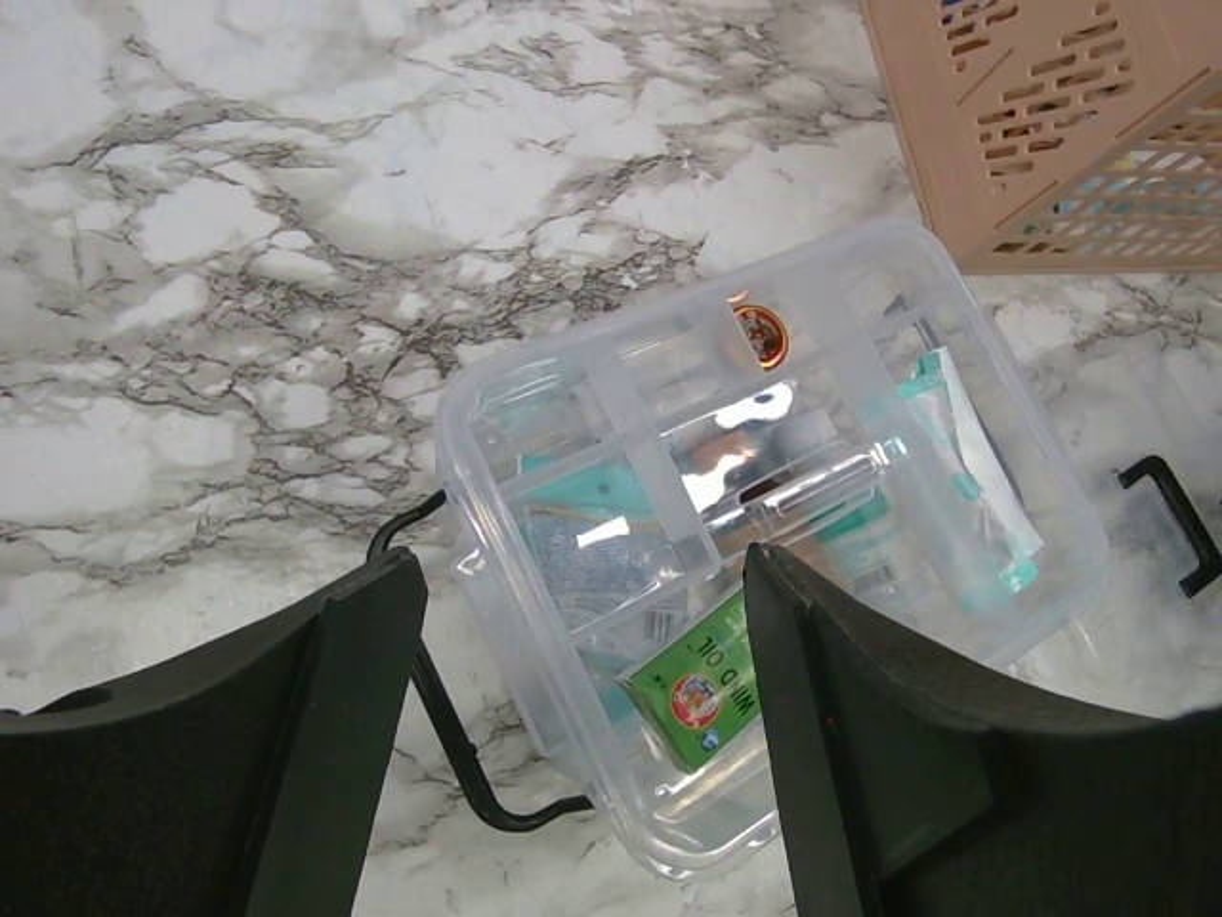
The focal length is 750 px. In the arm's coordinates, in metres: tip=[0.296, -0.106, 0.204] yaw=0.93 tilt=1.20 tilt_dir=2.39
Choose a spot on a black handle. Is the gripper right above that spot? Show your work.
Black handle: at (1152, 467)
Where the gripper would land: (524, 604)
Offset right in the picture ≈ 0.384 m
Offset up in the picture ≈ 0.103 m
Picture right, in the arm's axes = (cos(yaw), sin(yaw)) = (cos(0.93), sin(0.93)) = (0.598, 0.802)
Picture up, in the arm's axes = (-sin(yaw), cos(yaw)) = (-0.802, 0.598)
Move = offset right · picture right + offset up · picture up = 0.384 · (0.598, 0.802) + 0.103 · (-0.802, 0.598) = (0.147, 0.370) m
Goal = tip + move = (0.296, -0.106) + (0.147, 0.370) = (0.443, 0.264) m
Length of the move = √(0.147² + 0.370²) = 0.398 m
Lined up (within 0.02 m)? 0.398 ≥ 0.02, so no
